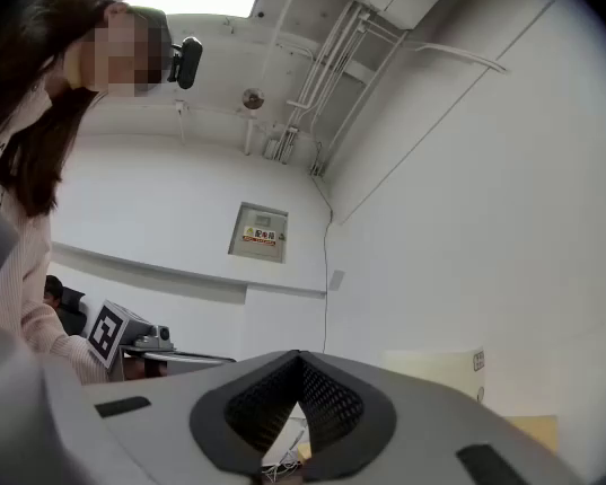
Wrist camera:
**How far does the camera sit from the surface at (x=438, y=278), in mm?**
The surface at (x=438, y=278) sits about 671 mm away.

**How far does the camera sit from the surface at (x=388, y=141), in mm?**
The surface at (x=388, y=141) sits about 1192 mm away.

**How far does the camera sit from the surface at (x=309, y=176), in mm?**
The surface at (x=309, y=176) sits about 2101 mm away.

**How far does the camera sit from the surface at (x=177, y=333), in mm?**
The surface at (x=177, y=333) sits about 952 mm away.

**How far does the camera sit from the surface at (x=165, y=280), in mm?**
The surface at (x=165, y=280) sits about 1091 mm away.

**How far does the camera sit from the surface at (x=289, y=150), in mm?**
The surface at (x=289, y=150) sits about 1925 mm away.

